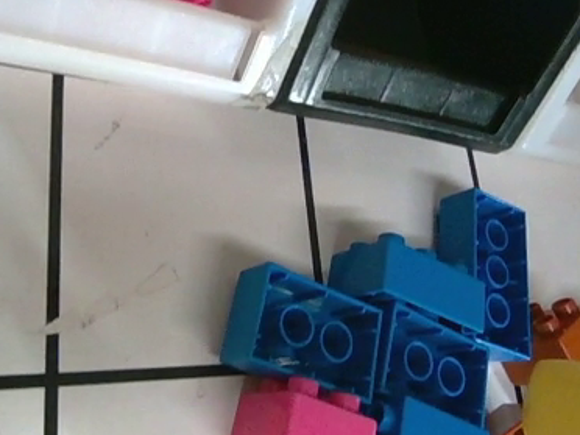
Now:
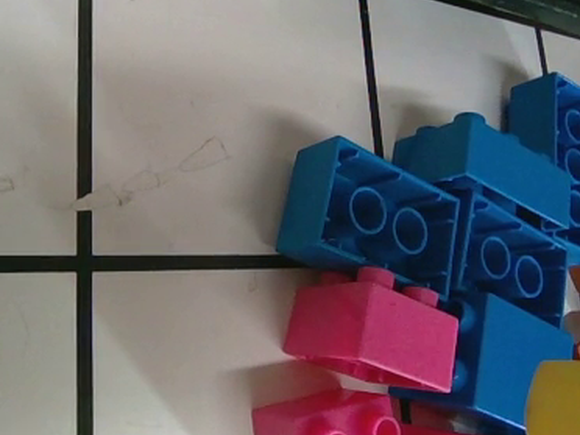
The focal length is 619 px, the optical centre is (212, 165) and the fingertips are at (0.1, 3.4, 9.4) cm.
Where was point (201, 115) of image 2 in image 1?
[154, 245]
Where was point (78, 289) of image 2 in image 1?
[46, 402]
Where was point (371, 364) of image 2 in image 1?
out of view
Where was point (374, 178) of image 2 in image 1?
[305, 295]
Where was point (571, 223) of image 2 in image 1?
[490, 326]
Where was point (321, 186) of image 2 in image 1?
[255, 306]
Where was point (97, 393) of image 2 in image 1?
out of view
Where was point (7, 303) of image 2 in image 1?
out of view
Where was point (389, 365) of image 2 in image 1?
out of view
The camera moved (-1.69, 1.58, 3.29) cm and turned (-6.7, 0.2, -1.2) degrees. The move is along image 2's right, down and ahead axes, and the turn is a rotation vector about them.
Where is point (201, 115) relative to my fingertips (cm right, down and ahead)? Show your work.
Same point in image 1: (154, 245)
Lens distortion: small
With the camera's turn undone = (154, 245) rotated by (6.7, -0.2, 1.2) degrees = (151, 171)
Parallax in y = 171 − 115 = 56 px
Pixels from centre = 171 − 165 = 6 px
Depth = (focal length × move down − pixels from centre × move ahead) / parallax = (619 × 1.58 − 6 × 3.29) / 56 = (978.02 − 19.74) / 56 = 958.28 / 56 = 17.1 cm
Right of the camera = (x − centre x) × depth / focal length = (201 − 212) × 17.1 / 619 = -0.3 cm
Down from the camera = (y − centre y) × depth / focal length = (115 − 165) × 17.1 / 619 = -1.4 cm
Offset = (right, down, depth) − fingertips = (-0.3, -1.4, 17.1) − (0.1, 3.4, 9.4) = (-0.4, -4.8, 7.7) cm
Between the fingers? no
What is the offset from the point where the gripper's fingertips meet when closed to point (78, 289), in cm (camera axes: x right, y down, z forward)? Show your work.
Same point in image 1: (46, 402)
Lens distortion: small
With the camera's turn undone = (46, 402) rotated by (6.7, -0.2, 1.2) degrees = (46, 319)
Parallax in x = 46 − 78 = -32 px
Pixels from centre = 46 − 212 = -166 px
Depth = (focal length × move right − pixels from centre × move ahead) / parallax = (619 × (-1.69) − (-166) × 3.29) / (-32) = (-1046.11 − (-546.14)) / (-32) = -499.97 / (-32) = 15.6 cm
Right of the camera = (x − centre x) × depth / focal length = (78 − 212) × 15.6 / 619 = -3.4 cm
Down from the camera = (y − centre y) × depth / focal length = (289 − 165) × 15.6 / 619 = 3.1 cm
Offset = (right, down, depth) − fingertips = (-3.4, 3.1, 15.6) − (0.1, 3.4, 9.4) = (-3.5, -0.3, 6.2) cm
Between the fingers? no
